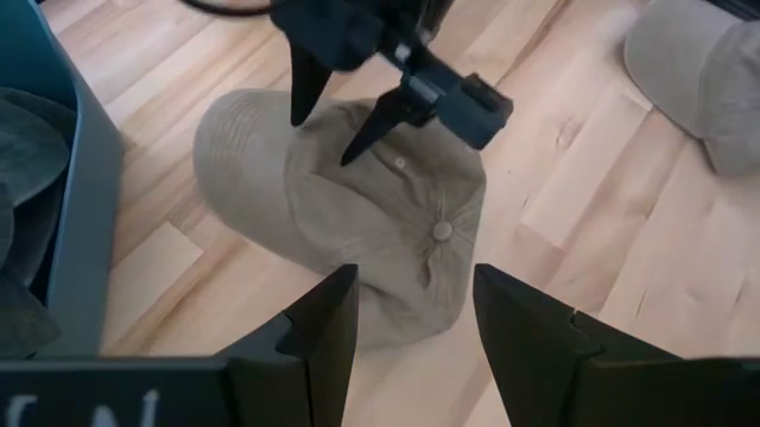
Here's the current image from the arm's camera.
Seen from the wrist camera, the beige hat seen at (381,214) is offset from the fingertips by 1.2 cm to the left.
Seen from the camera, the beige hat seen at (381,214) lies at a depth of 27.4 cm.
To touch the teal bin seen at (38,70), the robot must shift its gripper 25.9 cm to the left, 6.1 cm up and 19.6 cm forward.
